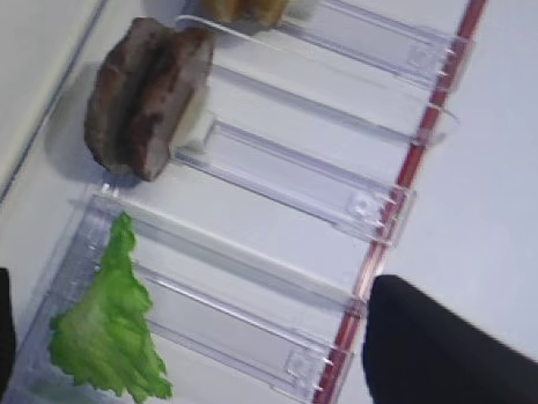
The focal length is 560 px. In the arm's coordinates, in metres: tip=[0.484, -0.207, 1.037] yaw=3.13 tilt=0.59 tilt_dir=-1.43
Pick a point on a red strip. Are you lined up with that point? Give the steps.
Red strip: pixel (375, 256)
Going straight down, the gripper lands at: (231, 299)
Error right in the picture ≈ 0.090 m
Error up in the picture ≈ 0.027 m
Picture right, in the arm's axes = (cos(yaw), sin(yaw)) = (cos(3.13), sin(3.13)) = (-1.000, 0.012)
Picture up, in the arm's axes = (-sin(yaw), cos(yaw)) = (-0.012, -1.000)
Move = error right × picture right + error up × picture up = 0.090 × (-1.000, 0.012) + 0.027 × (-0.012, -1.000) = (-0.090, -0.026) m
New position = tip + move = (0.484, -0.207) + (-0.090, -0.026) = (0.394, -0.233) m
Length of the move = √((-0.090)² + (-0.026)²) = 0.094 m
Lined up (within 0.02 m)? 0.094 ≥ 0.02, so no
